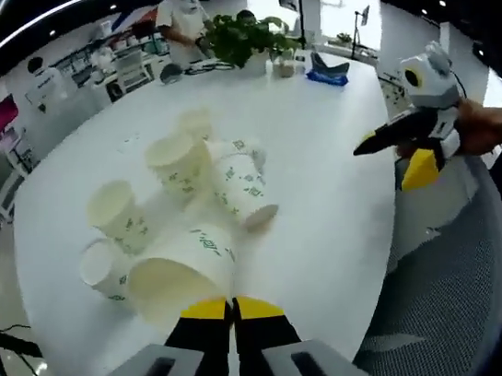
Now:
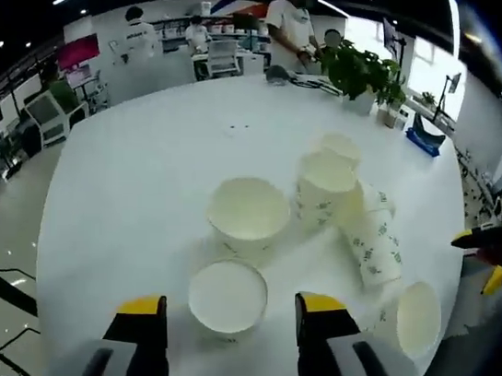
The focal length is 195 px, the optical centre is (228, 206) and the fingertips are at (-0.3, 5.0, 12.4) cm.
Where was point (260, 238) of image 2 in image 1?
[112, 218]
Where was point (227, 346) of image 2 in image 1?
[122, 305]
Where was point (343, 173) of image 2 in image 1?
[181, 144]
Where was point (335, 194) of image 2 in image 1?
[174, 164]
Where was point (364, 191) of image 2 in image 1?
[210, 149]
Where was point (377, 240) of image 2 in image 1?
[228, 185]
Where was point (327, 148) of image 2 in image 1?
[180, 127]
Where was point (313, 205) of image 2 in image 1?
[169, 180]
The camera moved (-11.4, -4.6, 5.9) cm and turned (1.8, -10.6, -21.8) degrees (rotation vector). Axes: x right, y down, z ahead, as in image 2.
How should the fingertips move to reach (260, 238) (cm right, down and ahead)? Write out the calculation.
Match in image 1: (112, 218)
Lens distortion: too large to triangulate
Depth by eye ≈ 14.8 cm
Right of the camera = (x - centre x) · depth / focal length = (260 - 228) · 14.8 / 195 = 2.4 cm
Down from the camera = (y - centre y) · depth / focal length = (238 - 206) · 14.8 / 195 = 2.4 cm
Offset = (right, down, depth) - fingertips = (2.4, 2.4, 14.8) - (-0.3, 5.0, 12.4) = (2.7, -2.6, 2.4) cm
Between the fingers? no
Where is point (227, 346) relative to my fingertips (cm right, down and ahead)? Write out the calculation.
Match in image 1: (122, 305)
Lens distortion: too large to triangulate
Depth by eye ≈ 15.7 cm
Right of the camera ≈ -0.1 cm
Down from the camera ≈ 13.9 cm
Offset = (right, down, depth) - fingertips = (-0.1, 13.9, 15.7) - (-0.3, 5.0, 12.4) = (0.2, 8.9, 3.3) cm
Between the fingers? no
